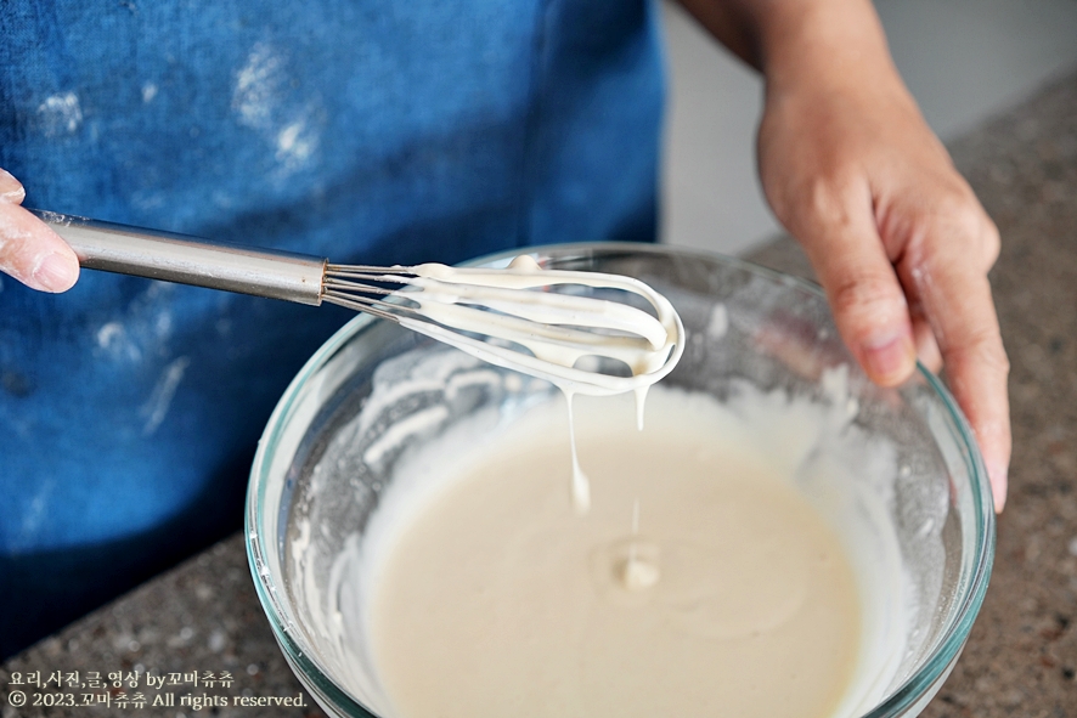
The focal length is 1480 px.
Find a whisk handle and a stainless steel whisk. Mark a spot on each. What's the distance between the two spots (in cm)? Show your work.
Whisk handle: pixel (191, 260), depth ≈ 41.2 cm
Stainless steel whisk: pixel (424, 307), depth ≈ 45.2 cm
Gap in the image plane ≈ 6.3 cm
Depth gap = 45.2 - 41.2 = 4.0 cm
Straight-line distance = √(gap in the image plane² + depth gap²) = √(6.3² + 4.0²) = 7.5 cm
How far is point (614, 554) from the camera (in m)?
0.517
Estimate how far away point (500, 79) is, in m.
0.574
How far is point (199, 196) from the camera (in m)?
0.527
